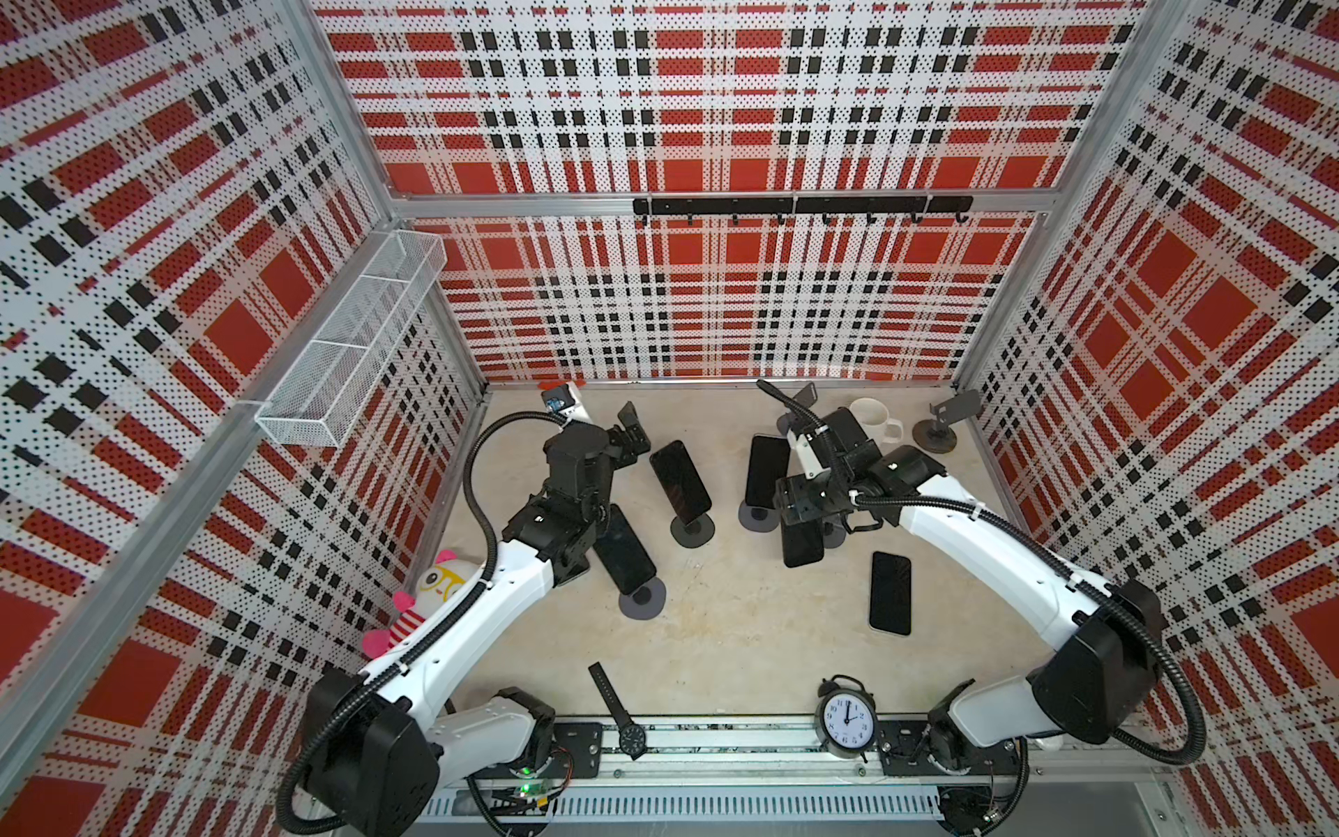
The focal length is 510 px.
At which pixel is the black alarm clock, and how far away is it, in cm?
(845, 718), 75.5 cm
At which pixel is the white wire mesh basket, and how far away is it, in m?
(316, 402), 0.694 m
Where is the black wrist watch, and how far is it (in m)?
(632, 737), 0.756 m
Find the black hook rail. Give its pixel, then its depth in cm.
(914, 206), 89.6 cm
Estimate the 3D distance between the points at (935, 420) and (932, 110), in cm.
56.4
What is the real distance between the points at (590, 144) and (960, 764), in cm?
106.5
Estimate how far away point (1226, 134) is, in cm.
64.7
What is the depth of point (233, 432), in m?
0.595
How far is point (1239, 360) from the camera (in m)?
0.630
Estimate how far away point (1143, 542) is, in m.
0.773
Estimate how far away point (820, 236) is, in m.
0.993
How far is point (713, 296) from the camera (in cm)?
109.9
